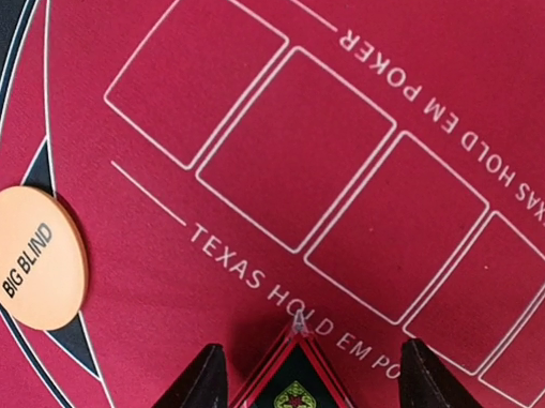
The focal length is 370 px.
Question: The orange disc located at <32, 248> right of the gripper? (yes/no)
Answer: no

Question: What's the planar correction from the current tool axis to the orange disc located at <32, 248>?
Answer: 0.089 m to the left / 0.025 m up

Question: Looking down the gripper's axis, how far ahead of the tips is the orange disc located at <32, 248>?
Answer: 0.012 m

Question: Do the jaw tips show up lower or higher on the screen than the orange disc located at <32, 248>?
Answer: lower

